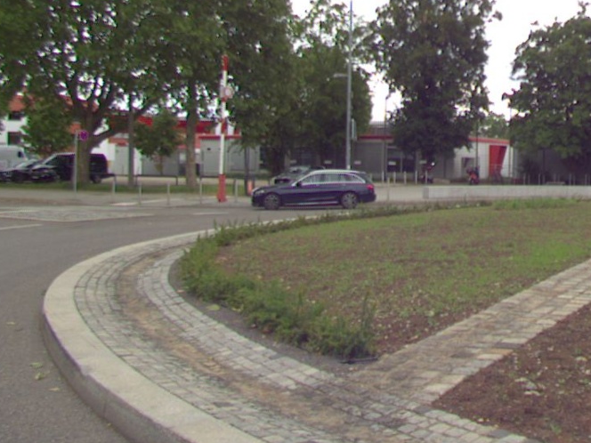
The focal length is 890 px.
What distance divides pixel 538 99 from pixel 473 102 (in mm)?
4493

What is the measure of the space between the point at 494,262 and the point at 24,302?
5.82m

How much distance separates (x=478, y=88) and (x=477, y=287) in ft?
168

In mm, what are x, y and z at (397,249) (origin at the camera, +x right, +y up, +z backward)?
(1576, -422, -13582)

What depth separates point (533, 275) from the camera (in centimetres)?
986

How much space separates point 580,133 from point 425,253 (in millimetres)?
42693

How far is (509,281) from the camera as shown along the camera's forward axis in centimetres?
953

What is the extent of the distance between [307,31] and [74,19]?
20.7 m

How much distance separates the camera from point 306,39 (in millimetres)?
63963

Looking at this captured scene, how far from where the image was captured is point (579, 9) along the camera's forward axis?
53909mm

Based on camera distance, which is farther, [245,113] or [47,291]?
[245,113]

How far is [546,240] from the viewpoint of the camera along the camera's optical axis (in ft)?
44.7

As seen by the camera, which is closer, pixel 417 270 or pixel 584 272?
pixel 584 272

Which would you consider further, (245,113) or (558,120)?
(558,120)

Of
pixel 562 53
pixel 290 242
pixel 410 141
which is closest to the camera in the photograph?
pixel 290 242

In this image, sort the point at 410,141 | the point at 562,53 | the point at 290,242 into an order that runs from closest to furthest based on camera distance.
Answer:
the point at 290,242
the point at 562,53
the point at 410,141

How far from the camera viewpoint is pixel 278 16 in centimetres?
4378

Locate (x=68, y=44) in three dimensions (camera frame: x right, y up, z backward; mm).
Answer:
(-12991, 10243, -54826)

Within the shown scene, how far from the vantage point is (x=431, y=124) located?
59.2m

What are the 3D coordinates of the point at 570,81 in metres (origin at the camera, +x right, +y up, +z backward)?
(16.73, 8.24, -52.00)

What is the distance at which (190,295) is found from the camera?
1025 centimetres

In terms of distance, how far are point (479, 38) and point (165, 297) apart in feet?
173

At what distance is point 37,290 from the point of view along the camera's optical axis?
1294cm
